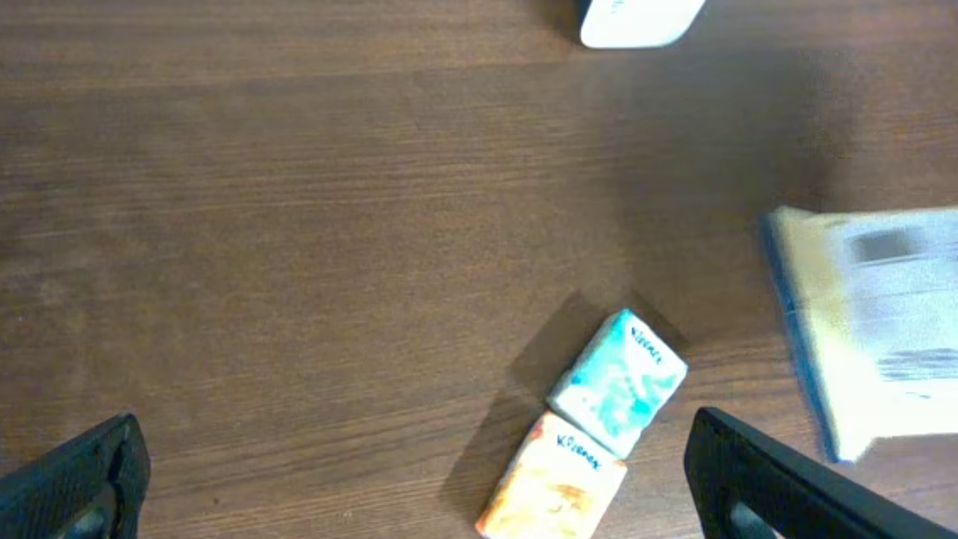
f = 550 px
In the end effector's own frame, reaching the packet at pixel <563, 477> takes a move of 80 millimetres right, 176 millimetres down and 147 millimetres forward.
